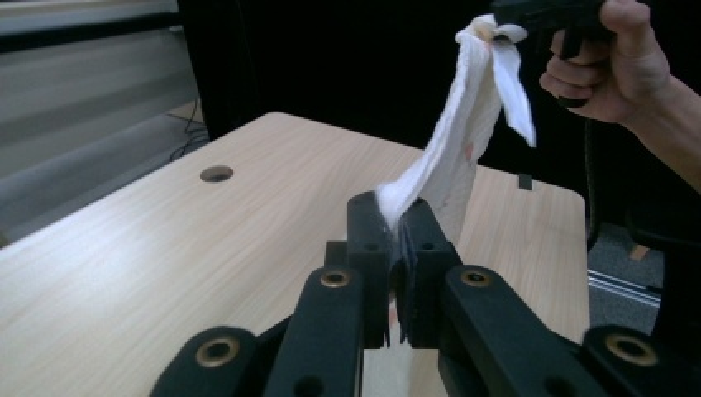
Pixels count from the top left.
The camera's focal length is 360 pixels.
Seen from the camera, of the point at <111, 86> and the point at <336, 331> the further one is the point at <111, 86>.
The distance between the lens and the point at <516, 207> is 20.3 in.
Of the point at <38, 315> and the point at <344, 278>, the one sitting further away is the point at <38, 315>.
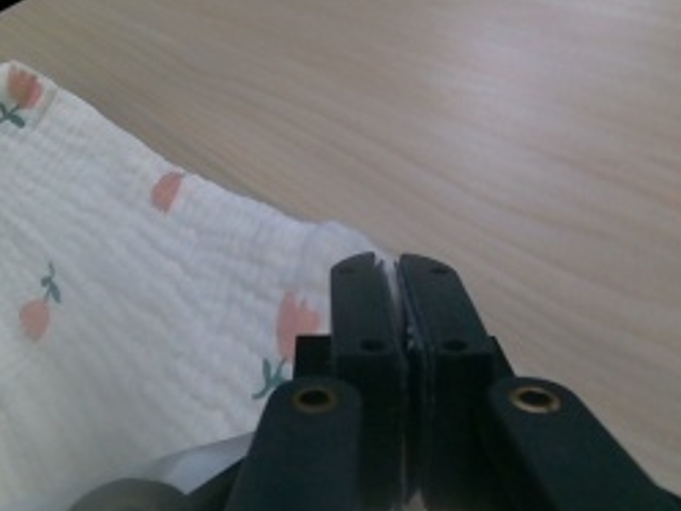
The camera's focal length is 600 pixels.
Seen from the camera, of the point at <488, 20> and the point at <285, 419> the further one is the point at <488, 20>.
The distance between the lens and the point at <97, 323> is 8.3 in.
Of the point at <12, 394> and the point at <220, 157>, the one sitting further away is the point at <220, 157>.
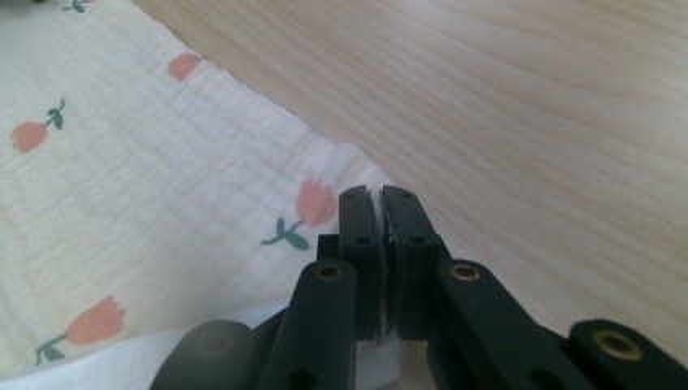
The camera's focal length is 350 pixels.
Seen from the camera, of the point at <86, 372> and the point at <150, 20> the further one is the point at <150, 20>.
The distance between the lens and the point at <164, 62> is 6.5 in.
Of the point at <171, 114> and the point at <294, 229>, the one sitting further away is the point at <171, 114>.
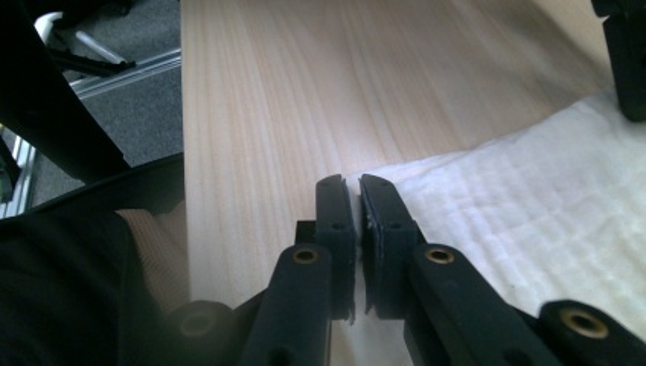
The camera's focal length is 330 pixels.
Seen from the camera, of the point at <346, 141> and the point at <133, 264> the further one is the point at <133, 264>.
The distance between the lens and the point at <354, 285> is 3.1 in.
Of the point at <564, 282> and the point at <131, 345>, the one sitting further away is the point at <131, 345>.
